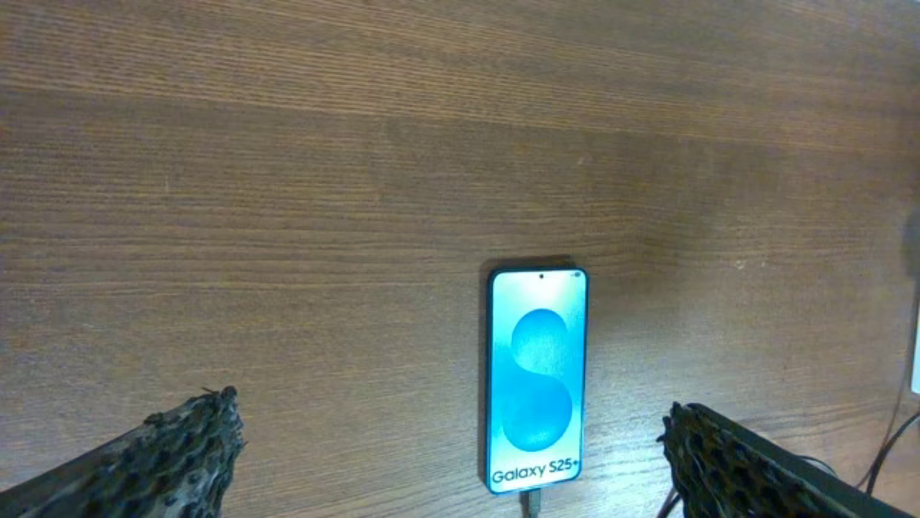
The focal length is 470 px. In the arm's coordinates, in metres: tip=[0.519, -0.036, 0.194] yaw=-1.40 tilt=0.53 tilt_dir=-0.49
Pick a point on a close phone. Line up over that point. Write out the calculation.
Close phone: pixel (538, 295)
Going straight down, the gripper lands at: (346, 300)
Offset right in the picture ≈ 0.128 m
Offset up in the picture ≈ 0.000 m
Picture right, in the arm's axes = (cos(yaw), sin(yaw)) = (cos(-1.40), sin(-1.40)) = (0.170, -0.985)
Picture up, in the arm's axes = (-sin(yaw), cos(yaw)) = (0.985, 0.170)
Move = offset right × picture right + offset up × picture up = 0.128 × (0.170, -0.985) + 0.000 × (0.985, 0.170) = (0.022, -0.126) m
Target = tip + move = (0.519, -0.036) + (0.022, -0.126) = (0.541, -0.162) m
Distance to move = √(0.022² + (-0.126)²) = 0.128 m
Lined up before the move (within 0.02 m)? 0.128 ≥ 0.02, so no
